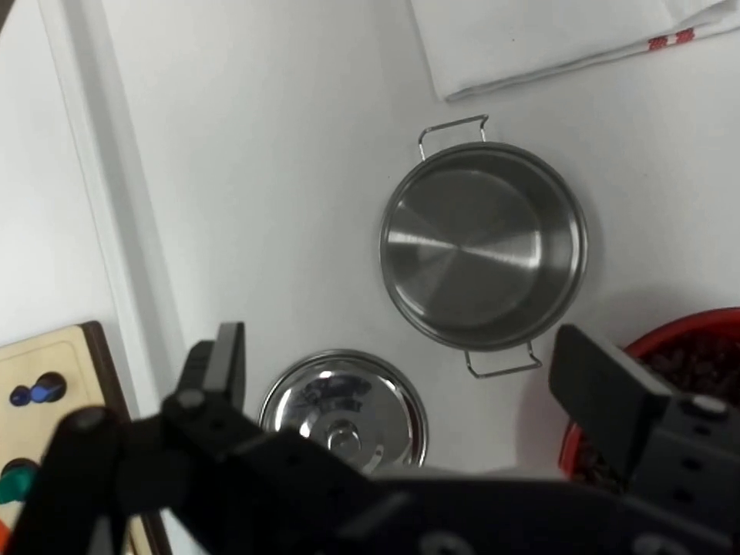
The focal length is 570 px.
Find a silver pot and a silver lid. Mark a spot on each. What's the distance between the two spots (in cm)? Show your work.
Silver pot: pixel (482, 241), depth ≈ 30.4 cm
Silver lid: pixel (341, 398), depth ≈ 31.1 cm
Gap in the image plane ≈ 11.4 cm
Depth gap = 31.1 − 30.4 = 0.7 cm
Straight-line distance = √(gap in the image plane² + depth gap²) = √(11.4² + 0.7²) = 11.4 cm
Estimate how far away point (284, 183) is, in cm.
31.5
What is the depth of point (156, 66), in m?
0.316
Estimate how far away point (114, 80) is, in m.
0.316
